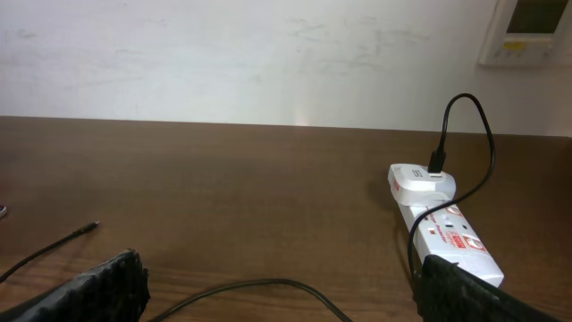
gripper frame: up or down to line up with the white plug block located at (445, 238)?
down
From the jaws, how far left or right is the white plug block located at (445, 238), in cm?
right by 17.0 cm
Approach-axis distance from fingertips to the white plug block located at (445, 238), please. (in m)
about 0.173 m
